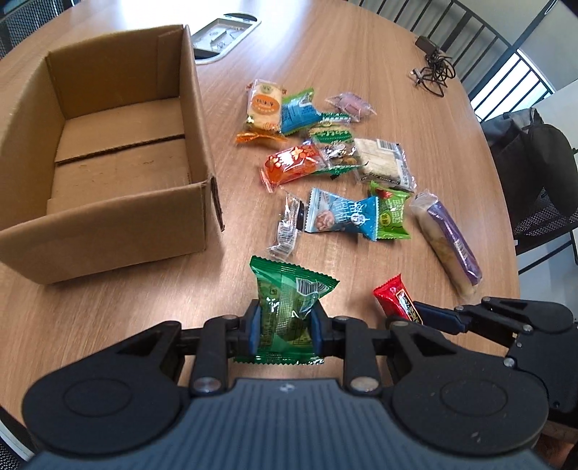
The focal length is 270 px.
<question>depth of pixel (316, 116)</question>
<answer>263 millimetres.</answer>
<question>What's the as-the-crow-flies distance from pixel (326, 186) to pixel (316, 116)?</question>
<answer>77 millimetres.</answer>
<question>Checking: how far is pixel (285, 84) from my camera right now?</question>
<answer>322 millimetres.</answer>
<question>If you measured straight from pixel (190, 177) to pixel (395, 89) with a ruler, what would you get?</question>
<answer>399 millimetres.</answer>
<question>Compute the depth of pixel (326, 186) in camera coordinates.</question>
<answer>267 millimetres.</answer>
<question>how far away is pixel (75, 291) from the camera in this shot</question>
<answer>166 millimetres.</answer>
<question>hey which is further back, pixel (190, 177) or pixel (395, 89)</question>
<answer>Pixel (395, 89).</answer>
